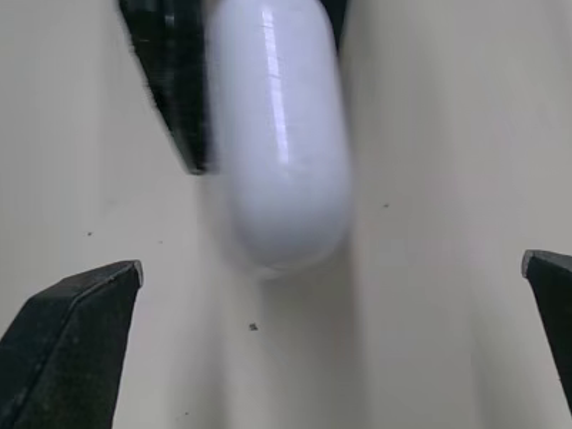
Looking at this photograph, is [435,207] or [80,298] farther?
[435,207]

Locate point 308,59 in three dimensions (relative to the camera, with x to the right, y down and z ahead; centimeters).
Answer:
(0.4, -2.7, 9.6)

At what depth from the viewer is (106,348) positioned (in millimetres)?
83

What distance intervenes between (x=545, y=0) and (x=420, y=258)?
0.360 feet

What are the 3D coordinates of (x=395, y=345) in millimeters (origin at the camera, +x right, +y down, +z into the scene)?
(33, 39, 165)

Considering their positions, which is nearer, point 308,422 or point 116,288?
point 116,288

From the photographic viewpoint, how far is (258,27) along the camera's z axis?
0.322ft

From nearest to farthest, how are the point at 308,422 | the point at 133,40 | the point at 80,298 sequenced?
the point at 80,298, the point at 133,40, the point at 308,422

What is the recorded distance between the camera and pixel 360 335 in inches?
6.51

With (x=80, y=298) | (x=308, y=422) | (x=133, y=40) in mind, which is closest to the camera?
(x=80, y=298)

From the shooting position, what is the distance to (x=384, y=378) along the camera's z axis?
0.533ft

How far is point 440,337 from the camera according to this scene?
0.544 ft

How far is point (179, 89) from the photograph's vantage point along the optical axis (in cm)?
10.8

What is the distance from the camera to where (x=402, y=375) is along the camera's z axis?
0.534 feet

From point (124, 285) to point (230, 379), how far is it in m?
0.08

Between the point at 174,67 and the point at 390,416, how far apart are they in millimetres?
114

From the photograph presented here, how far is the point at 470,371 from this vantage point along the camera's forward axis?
163mm

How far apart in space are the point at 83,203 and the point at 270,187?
10.0cm

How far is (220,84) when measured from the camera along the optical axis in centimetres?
10.2

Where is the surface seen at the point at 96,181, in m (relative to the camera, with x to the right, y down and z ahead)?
(-0.058, -0.010, 0.170)

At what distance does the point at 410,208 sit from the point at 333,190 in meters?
0.09

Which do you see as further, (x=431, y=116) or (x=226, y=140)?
(x=431, y=116)

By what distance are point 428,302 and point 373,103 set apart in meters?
0.07
